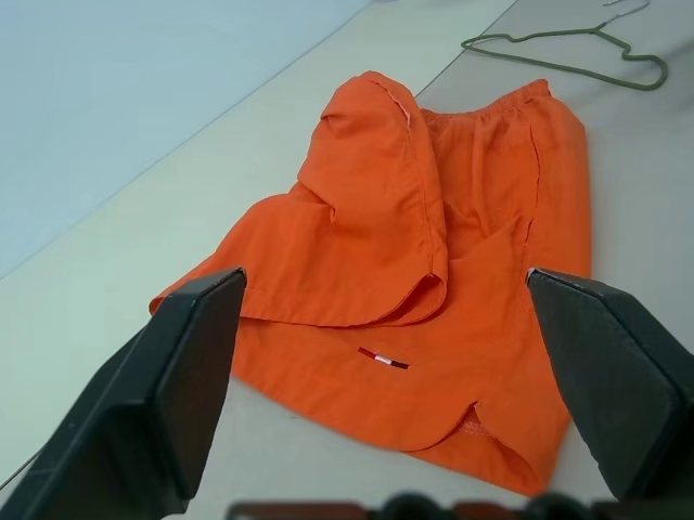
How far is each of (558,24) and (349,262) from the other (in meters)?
0.436

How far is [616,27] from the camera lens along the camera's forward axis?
451 millimetres

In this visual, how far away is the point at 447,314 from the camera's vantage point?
0.263m

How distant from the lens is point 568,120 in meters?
0.338

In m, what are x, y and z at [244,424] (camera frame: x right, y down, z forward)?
(-0.064, 0.103, 0.269)

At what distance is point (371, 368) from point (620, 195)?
21.1 cm

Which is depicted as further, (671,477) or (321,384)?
(321,384)

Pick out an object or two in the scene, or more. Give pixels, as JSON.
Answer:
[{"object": "wire hanger", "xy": [566, 56]}]

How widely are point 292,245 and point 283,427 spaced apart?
127mm

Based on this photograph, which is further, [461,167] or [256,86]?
[256,86]

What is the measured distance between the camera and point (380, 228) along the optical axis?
0.306m

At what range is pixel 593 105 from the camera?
1.231 ft

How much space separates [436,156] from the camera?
1.209ft

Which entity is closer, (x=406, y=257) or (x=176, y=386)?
(x=176, y=386)

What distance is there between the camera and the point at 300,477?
232 millimetres

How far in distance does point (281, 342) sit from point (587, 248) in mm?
198

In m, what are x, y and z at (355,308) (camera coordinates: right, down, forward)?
(0.006, 0.031, 0.282)

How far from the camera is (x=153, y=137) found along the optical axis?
65.1 cm
